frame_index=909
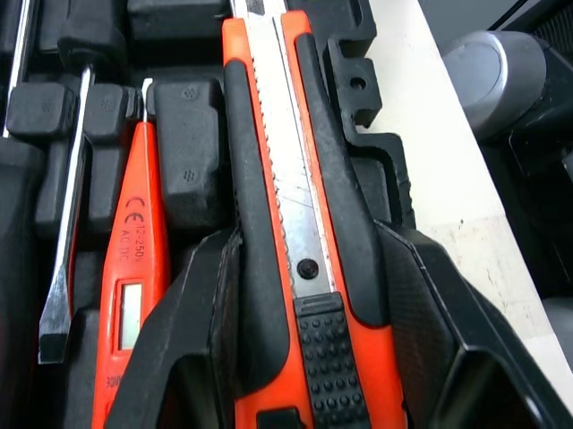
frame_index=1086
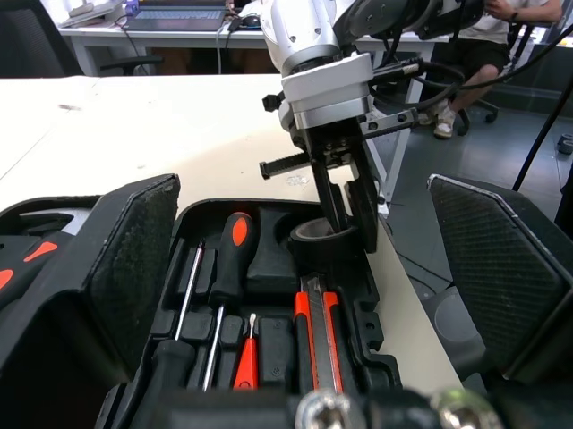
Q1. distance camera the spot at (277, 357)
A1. Around 20.8 cm.

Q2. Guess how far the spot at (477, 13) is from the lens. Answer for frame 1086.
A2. Around 27.5 cm.

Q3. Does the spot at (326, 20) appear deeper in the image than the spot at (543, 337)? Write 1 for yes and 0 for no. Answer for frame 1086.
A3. 1

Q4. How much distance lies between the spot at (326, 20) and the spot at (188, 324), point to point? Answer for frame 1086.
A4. Around 22.7 cm.

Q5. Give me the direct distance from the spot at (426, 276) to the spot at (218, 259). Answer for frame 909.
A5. Around 4.2 cm.

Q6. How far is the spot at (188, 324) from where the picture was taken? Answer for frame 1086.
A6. Around 22.2 cm.

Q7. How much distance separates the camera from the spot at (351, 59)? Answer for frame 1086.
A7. Around 19.2 cm.

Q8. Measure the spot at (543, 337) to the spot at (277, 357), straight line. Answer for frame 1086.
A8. Around 16.8 cm.

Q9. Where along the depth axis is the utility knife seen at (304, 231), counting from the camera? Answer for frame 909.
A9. Around 9.0 cm.

